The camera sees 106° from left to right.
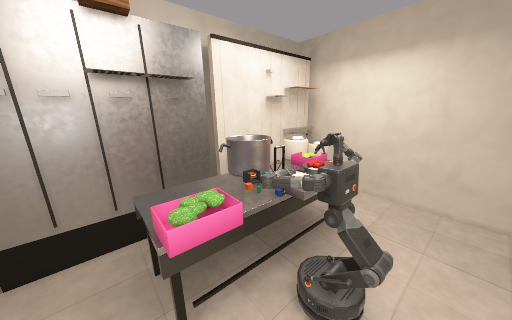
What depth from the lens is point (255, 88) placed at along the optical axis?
10.595 ft

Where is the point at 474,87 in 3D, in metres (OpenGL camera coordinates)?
(2.752, 0.913, -2.427)

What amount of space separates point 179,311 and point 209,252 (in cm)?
44.2

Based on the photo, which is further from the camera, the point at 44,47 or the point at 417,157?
the point at 417,157

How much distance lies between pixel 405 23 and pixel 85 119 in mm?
4303

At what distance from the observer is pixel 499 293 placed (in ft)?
5.527

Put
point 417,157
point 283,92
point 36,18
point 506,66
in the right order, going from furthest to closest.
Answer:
point 283,92, point 417,157, point 506,66, point 36,18

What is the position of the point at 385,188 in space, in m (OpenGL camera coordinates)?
(2.294, -0.505, -3.413)

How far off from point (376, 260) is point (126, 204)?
100.35 inches

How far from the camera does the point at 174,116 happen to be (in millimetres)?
2457

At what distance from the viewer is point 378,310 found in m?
1.565

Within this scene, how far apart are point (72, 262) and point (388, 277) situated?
3.261 m

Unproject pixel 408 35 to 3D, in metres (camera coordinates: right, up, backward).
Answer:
(2.232, 1.822, -2.820)

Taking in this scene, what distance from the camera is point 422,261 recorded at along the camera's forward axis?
204.9 cm

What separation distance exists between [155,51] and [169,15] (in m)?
0.794

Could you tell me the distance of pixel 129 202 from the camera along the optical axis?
90.97 inches

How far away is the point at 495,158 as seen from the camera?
2397 mm

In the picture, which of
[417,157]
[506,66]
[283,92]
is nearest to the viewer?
[506,66]

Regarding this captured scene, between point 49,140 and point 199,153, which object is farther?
point 199,153

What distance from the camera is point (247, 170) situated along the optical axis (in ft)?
6.774

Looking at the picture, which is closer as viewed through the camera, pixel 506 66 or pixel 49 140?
pixel 49 140

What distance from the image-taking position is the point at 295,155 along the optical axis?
260.6cm

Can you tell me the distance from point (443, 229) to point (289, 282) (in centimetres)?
231.6
